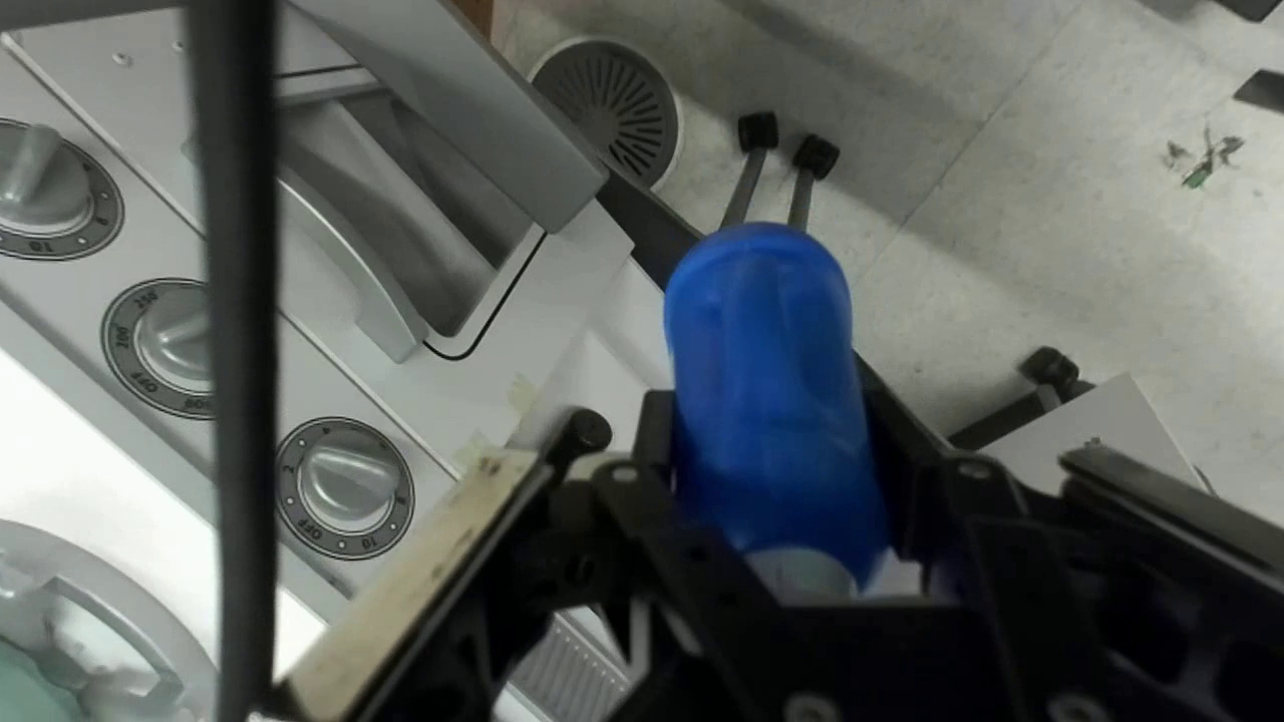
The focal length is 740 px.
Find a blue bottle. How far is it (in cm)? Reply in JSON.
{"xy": [773, 429], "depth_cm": 13.5}
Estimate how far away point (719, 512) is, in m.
0.128
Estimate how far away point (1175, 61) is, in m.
0.888
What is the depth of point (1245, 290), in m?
0.990
